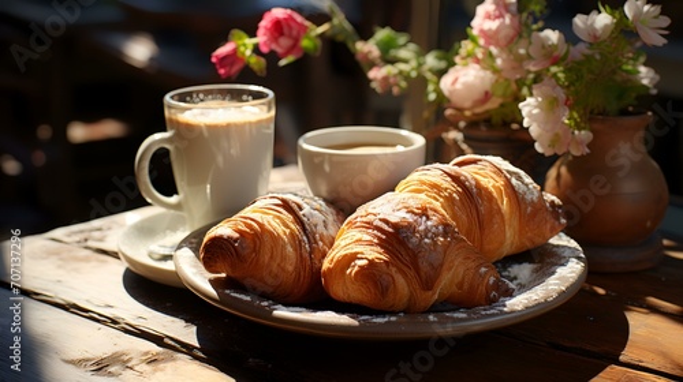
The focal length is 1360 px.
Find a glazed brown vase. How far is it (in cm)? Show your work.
Position in the image: (614, 195)
Endpoints: (605, 116), (619, 270)
Size in pixels = √((619 - 605)² + (270 - 116)²) = 155 px
True size ≈ 11.1 cm
Depth = focal length · true size / size in pixels = 1360 · 11.1 / 155 = 97.4 cm
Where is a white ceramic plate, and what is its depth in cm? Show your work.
Position in the image: (351, 321)
Endpoints: (196, 292), (581, 284)
Size in pixels = √((581 - 196)² + (292 - 284)²) = 385 px
True size ≈ 23.0 cm
Depth = focal length · true size / size in pixels = 1360 · 23.0 / 385 = 81.2 cm
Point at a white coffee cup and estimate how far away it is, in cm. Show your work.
Position in the image: (212, 150)
Endpoints: (174, 209), (254, 86)
Size in pixels = √((254 - 174)² + (209 - 86)²) = 147 px
True size ≈ 10.9 cm
Depth = focal length · true size / size in pixels = 1360 · 10.9 / 147 = 100.8 cm
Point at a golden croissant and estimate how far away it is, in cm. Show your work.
Position in the image: (439, 238)
Endpoints: (324, 281), (553, 197)
Size in pixels = √((553 - 324)² + (281 - 197)²) = 244 px
True size ≈ 14.9 cm
Depth = focal length · true size / size in pixels = 1360 · 14.9 / 244 = 83.0 cm
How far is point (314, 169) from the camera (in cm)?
97.2
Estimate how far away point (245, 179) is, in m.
1.013
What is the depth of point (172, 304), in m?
0.908
